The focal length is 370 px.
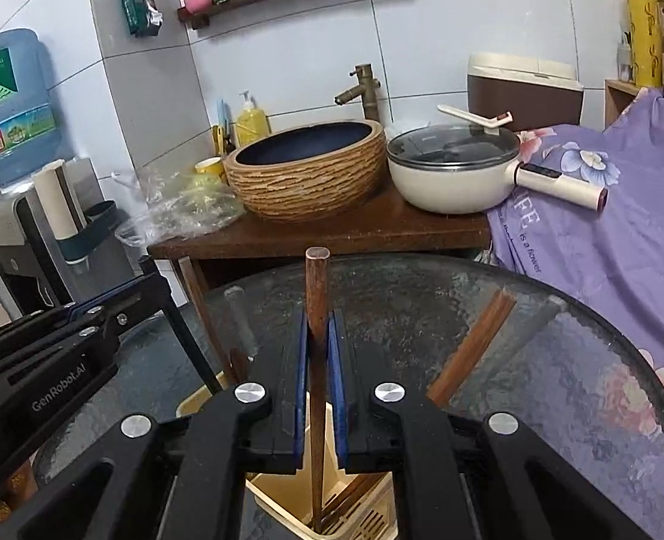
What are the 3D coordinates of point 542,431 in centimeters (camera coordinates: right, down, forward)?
(21.4, 17.1, 30.8)

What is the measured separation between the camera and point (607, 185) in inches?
19.69

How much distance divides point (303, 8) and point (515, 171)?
0.745 meters

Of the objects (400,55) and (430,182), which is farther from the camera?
(400,55)

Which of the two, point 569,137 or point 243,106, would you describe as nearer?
point 569,137

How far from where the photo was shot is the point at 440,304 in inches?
20.12

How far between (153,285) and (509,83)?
802mm

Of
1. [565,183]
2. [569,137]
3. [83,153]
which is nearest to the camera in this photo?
[565,183]

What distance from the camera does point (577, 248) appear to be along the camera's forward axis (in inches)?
21.84

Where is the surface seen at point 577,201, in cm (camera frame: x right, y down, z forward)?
(41.9, -10.1, 52.3)

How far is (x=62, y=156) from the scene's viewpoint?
0.778 meters

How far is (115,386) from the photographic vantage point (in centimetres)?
46.4

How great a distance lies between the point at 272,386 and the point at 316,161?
646 mm

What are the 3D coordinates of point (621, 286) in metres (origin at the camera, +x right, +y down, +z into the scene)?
(0.476, 0.046, 0.472)

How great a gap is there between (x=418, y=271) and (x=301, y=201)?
29.3cm

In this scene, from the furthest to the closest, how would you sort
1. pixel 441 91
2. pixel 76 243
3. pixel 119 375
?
pixel 441 91, pixel 76 243, pixel 119 375

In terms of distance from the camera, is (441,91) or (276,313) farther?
(441,91)

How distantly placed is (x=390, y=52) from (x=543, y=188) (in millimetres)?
604

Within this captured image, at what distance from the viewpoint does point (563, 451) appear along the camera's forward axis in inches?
11.03

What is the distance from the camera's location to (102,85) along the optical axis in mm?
685

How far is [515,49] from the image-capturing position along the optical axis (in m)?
0.808

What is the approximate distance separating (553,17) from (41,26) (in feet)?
4.728

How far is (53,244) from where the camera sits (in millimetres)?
708
